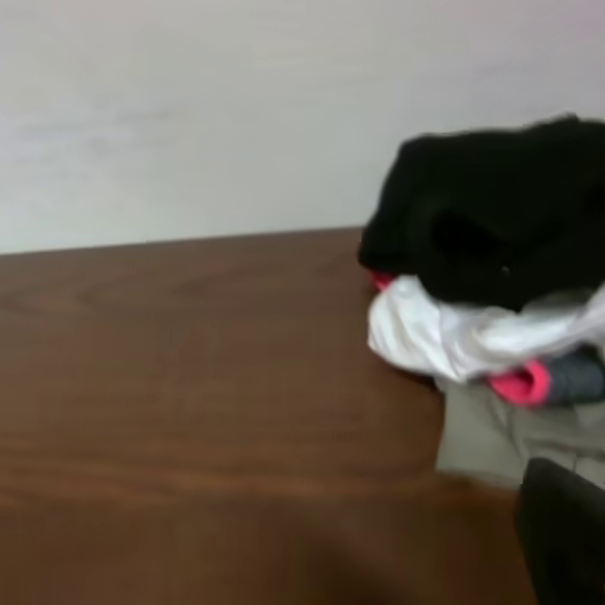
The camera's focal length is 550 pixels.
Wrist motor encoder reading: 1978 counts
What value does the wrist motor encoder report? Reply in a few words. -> 1978 counts
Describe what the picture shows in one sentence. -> Black, white and grey cloth items, with a bit of bright pink, are heaped on a dark brown wood-grain surface against a pale wall.
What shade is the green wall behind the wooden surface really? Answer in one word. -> White
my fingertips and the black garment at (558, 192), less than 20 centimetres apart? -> No.
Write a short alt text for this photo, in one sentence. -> A pile of crumpled fabric sits at the right side of a brown wooden surface.
